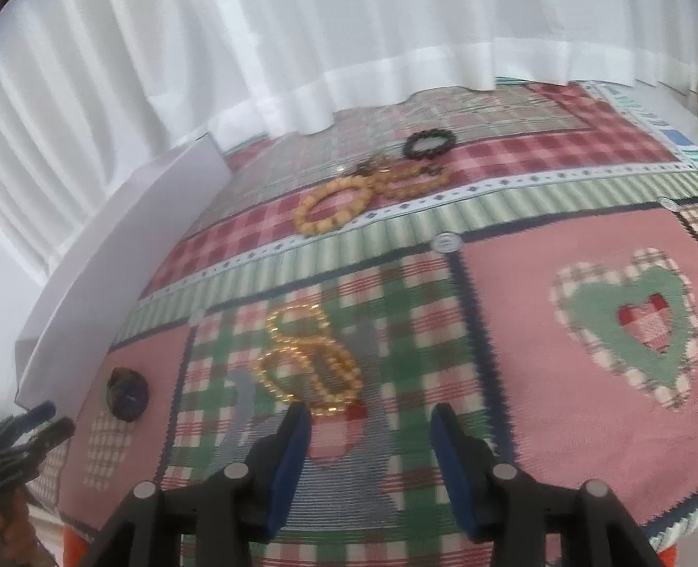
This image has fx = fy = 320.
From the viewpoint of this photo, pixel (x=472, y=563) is 100 mm away.
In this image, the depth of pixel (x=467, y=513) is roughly 60 mm.
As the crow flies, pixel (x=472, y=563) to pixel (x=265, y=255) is 307 mm.
